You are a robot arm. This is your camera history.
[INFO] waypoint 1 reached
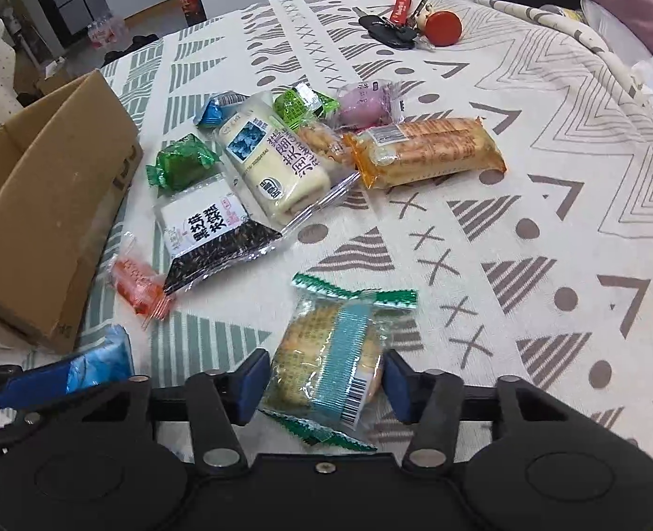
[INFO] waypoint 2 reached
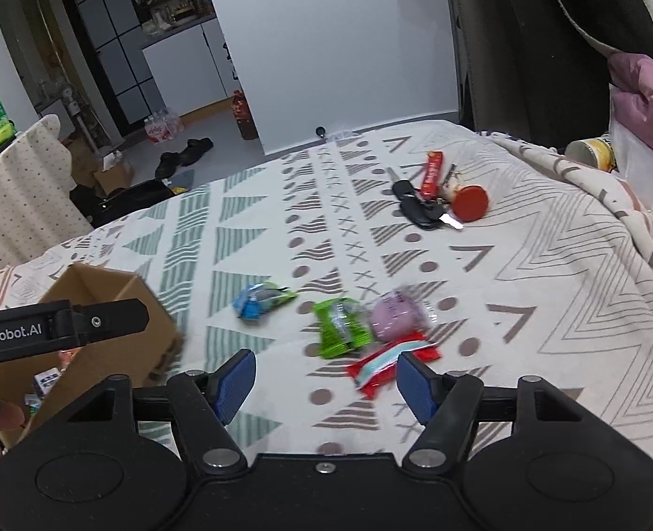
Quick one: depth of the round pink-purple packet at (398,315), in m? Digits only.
0.276
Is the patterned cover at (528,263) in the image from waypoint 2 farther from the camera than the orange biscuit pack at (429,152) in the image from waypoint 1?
yes
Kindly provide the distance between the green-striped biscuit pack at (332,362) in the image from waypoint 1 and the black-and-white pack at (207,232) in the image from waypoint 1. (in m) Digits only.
0.100
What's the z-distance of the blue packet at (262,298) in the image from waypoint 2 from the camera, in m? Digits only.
0.323
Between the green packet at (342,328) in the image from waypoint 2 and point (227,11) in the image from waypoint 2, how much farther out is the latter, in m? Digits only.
0.768
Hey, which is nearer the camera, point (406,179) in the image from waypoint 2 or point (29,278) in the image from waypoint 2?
point (406,179) in the image from waypoint 2
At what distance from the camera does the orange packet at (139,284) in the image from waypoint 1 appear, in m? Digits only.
0.180
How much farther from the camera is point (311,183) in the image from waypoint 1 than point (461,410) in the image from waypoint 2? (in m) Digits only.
0.125
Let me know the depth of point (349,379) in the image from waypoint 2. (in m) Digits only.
0.269
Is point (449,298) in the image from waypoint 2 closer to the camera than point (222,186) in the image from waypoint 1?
no
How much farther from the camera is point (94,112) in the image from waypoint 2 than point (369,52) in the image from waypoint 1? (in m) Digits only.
2.249
